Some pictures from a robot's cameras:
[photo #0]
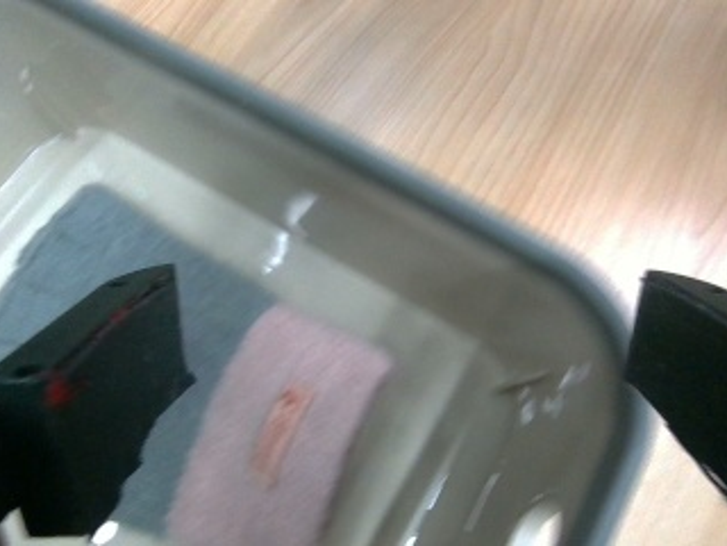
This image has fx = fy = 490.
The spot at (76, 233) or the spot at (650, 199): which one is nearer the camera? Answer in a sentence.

Pretty sure it's the spot at (76, 233).

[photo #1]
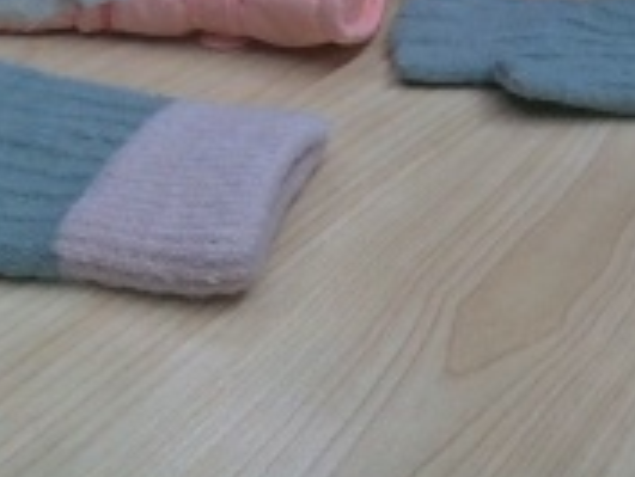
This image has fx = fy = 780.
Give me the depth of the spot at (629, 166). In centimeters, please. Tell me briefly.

25.0 centimeters or so.

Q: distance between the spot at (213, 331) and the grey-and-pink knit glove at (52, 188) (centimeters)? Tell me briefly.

Looks like 6.8 centimeters.

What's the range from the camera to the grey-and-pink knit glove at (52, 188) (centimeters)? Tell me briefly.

Roughly 21.4 centimeters from the viewpoint.

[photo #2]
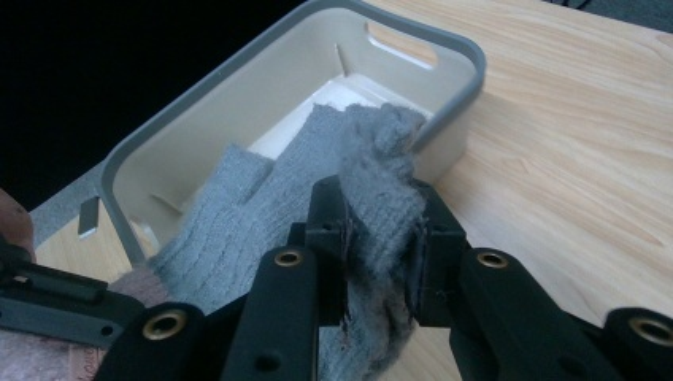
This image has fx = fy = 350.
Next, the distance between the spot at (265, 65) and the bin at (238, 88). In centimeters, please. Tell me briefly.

~3.4 centimeters

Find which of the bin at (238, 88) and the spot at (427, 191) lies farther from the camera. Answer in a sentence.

That would be the bin at (238, 88).

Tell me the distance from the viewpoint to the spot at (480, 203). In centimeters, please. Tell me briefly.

Somewhere near 26.8 centimeters.

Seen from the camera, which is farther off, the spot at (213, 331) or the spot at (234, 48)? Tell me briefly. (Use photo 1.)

The spot at (234, 48), by depth.

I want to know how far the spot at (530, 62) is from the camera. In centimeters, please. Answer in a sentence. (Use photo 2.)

It's roughly 32.8 centimeters from the lens.

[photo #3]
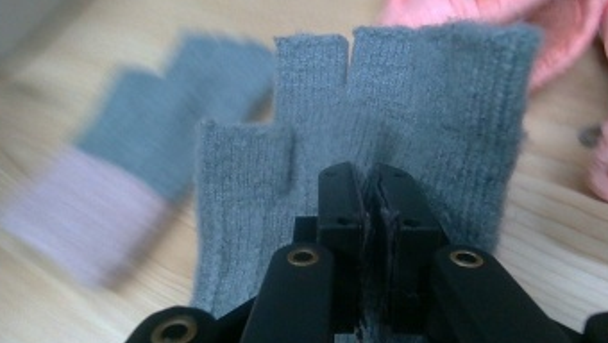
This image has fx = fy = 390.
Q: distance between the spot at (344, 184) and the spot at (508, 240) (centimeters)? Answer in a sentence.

It comes to 10.2 centimeters.

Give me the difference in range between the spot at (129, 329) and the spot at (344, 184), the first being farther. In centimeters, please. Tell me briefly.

About 8.3 centimeters further away.

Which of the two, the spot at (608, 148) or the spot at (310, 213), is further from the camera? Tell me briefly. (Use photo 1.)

The spot at (608, 148), by depth.

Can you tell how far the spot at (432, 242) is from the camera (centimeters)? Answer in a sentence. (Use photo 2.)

It's roughly 7.6 centimeters from the lens.

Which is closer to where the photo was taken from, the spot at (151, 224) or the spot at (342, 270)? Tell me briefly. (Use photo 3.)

The spot at (342, 270), by the look of it.

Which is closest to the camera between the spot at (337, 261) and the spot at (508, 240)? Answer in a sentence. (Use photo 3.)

That would be the spot at (337, 261).

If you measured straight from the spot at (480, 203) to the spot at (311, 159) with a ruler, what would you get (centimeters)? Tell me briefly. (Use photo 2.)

About 18.8 centimeters.

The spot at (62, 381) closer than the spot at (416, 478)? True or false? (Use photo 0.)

True

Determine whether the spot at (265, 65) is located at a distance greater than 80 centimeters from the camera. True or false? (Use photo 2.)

False

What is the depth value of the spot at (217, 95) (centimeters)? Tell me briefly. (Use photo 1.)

Somewhere near 28.4 centimeters.

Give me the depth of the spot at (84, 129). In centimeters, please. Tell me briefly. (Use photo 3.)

22.8 centimeters or so.

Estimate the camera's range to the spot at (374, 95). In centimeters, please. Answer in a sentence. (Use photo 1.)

Its depth is about 28.6 centimeters.

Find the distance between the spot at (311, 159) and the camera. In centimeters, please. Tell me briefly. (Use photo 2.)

Somewhere near 12.6 centimeters.

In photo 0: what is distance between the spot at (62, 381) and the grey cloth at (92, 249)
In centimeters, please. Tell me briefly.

~15.1 centimeters

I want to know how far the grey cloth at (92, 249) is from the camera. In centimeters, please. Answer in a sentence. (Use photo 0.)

I'd say 19.3 centimeters.

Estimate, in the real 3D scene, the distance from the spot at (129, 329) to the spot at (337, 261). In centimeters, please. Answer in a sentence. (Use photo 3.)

I get 14.0 centimeters.

